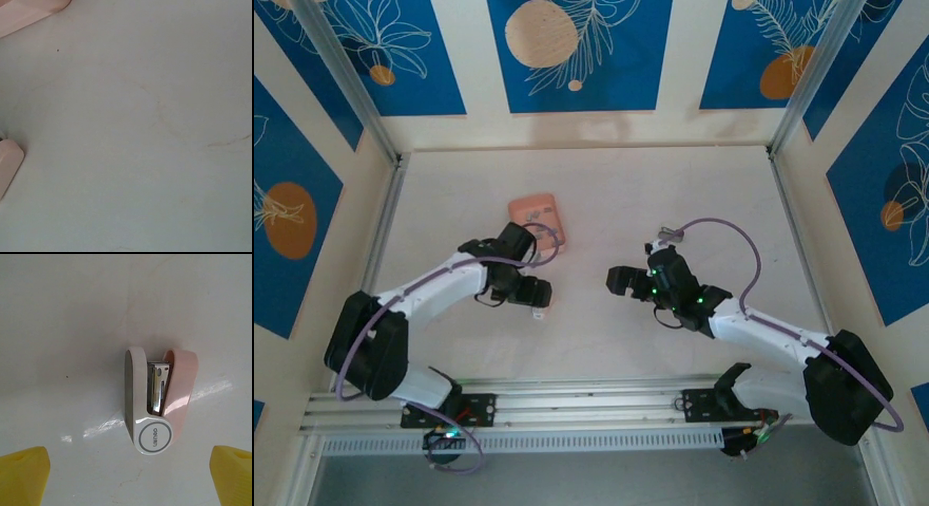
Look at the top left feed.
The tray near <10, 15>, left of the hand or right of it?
Left.
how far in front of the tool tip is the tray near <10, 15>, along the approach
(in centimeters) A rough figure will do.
20cm.
